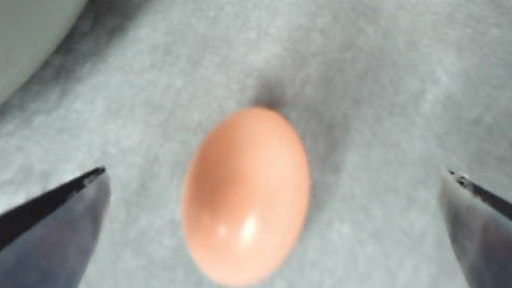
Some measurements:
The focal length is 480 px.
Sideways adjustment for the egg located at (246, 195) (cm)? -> 1.2 centimetres left, roughly.
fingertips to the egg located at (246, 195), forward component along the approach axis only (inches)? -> 0.5 inches ahead.
